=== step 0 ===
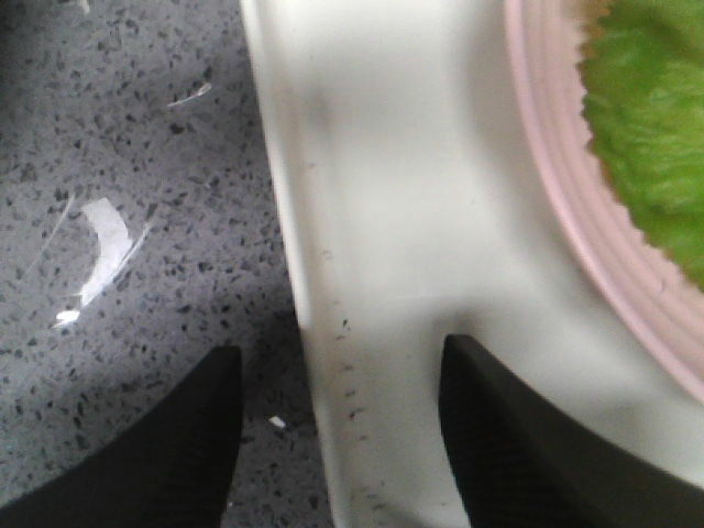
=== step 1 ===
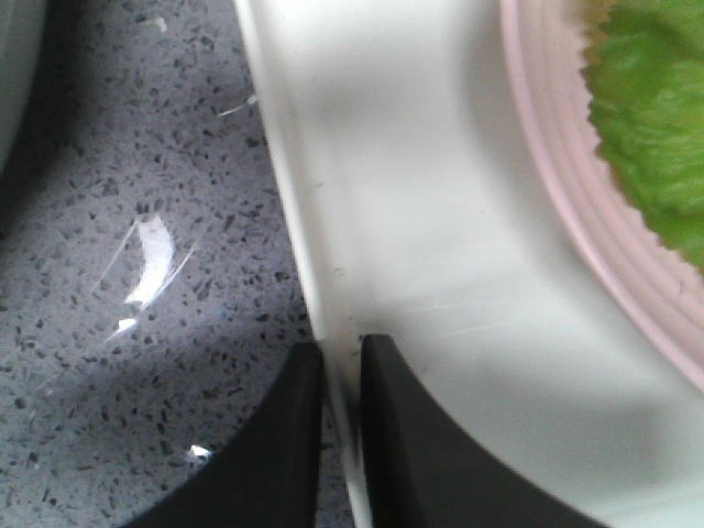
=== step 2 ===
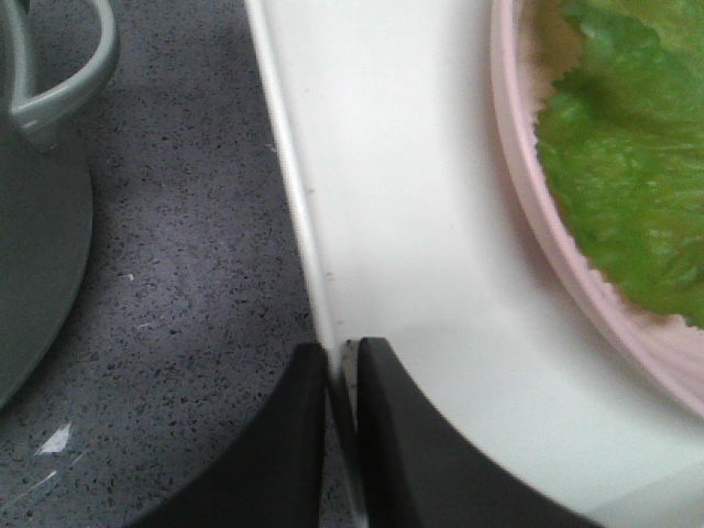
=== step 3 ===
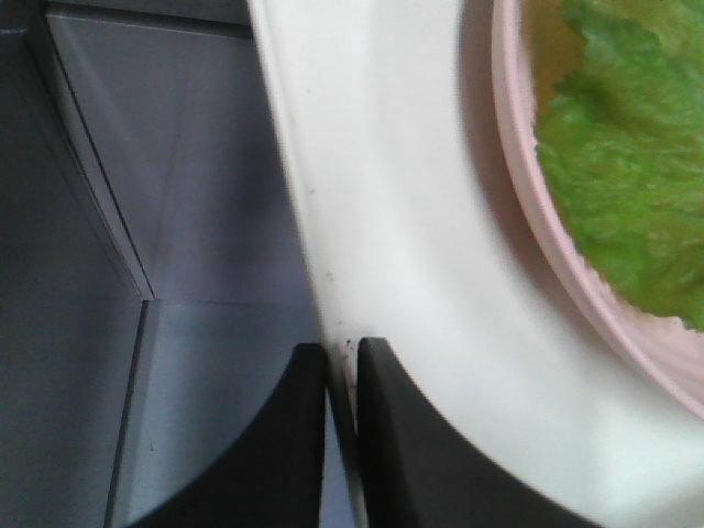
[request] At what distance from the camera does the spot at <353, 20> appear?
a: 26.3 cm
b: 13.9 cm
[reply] b
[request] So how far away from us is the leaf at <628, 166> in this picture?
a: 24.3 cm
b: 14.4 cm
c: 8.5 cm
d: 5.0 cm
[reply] b
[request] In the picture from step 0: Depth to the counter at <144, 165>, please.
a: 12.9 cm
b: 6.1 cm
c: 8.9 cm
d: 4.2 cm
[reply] a
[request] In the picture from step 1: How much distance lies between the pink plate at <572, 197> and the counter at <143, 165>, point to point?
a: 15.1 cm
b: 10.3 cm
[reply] b
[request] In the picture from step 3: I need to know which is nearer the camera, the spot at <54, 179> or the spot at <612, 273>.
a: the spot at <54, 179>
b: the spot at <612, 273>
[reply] b
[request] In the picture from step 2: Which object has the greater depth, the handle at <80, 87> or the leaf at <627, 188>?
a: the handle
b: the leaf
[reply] a
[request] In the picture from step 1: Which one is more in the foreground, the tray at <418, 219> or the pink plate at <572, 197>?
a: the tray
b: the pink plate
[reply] b
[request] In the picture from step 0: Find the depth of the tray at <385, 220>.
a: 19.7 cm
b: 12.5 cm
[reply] b
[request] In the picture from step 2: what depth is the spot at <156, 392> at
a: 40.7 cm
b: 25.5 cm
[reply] b
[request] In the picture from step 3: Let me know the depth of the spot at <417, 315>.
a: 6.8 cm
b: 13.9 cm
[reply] b
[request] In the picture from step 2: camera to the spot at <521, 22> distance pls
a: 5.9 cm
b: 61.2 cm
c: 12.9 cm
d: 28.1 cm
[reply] c
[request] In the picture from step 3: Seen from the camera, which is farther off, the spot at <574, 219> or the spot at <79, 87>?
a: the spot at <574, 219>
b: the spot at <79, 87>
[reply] b
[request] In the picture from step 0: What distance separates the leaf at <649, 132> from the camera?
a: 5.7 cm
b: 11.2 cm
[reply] b
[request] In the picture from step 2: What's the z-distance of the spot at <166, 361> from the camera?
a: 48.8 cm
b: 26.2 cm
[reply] b
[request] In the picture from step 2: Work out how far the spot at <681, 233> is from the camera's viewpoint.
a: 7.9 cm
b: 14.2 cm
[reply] b
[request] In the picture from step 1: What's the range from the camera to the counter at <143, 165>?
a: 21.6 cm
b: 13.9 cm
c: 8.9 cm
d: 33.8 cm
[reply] b
